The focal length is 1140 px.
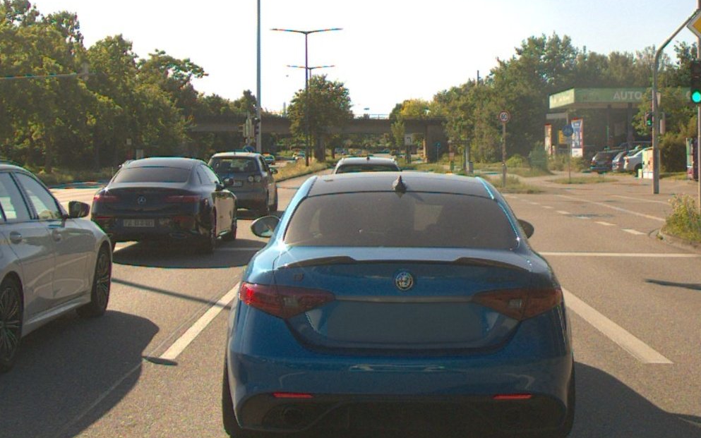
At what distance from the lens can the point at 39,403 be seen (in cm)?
727

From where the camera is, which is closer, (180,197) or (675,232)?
(180,197)

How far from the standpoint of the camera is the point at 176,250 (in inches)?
741

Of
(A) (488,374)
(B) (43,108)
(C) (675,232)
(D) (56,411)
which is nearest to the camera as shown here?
(A) (488,374)

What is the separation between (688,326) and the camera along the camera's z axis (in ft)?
35.1

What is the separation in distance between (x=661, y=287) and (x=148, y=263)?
7138 millimetres

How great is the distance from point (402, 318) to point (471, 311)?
33 centimetres

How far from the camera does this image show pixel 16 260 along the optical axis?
27.3ft

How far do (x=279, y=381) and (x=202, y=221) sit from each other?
11902 millimetres

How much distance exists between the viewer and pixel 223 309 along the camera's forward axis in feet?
38.1

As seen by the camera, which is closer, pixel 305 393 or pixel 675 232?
pixel 305 393

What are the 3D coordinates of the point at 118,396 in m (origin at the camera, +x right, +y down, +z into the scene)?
(-1.48, 1.07, 7.46)

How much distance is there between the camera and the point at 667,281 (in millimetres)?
14573

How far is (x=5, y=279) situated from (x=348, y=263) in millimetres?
3840

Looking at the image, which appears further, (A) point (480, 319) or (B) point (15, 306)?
(B) point (15, 306)

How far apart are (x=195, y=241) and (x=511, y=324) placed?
477 inches

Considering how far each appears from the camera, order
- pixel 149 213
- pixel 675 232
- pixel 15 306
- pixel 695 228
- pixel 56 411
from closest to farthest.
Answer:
1. pixel 56 411
2. pixel 15 306
3. pixel 149 213
4. pixel 695 228
5. pixel 675 232

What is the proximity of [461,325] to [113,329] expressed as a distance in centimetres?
558

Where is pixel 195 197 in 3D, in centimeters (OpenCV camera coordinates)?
(-230, -31, 1708)

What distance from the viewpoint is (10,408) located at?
6.98 meters

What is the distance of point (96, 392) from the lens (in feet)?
24.9

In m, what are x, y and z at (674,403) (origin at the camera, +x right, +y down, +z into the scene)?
(2.05, 1.11, 7.21)

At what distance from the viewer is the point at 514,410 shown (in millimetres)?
5332
